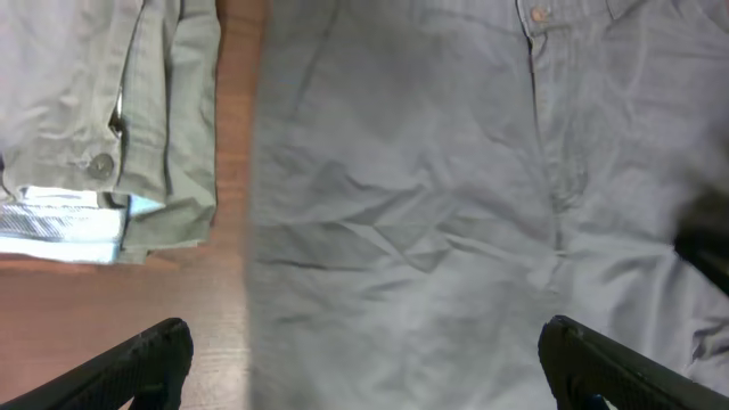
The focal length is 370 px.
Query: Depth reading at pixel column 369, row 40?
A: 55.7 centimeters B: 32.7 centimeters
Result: B: 32.7 centimeters
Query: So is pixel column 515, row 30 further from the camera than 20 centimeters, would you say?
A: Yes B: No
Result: A: Yes
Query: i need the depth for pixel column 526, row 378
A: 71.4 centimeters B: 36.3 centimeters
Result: B: 36.3 centimeters
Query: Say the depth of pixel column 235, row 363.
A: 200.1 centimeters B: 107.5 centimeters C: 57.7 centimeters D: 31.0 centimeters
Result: D: 31.0 centimeters
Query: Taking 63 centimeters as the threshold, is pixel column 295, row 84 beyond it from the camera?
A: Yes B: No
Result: B: No
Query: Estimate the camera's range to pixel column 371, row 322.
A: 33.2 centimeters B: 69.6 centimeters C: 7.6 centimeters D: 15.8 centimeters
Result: A: 33.2 centimeters
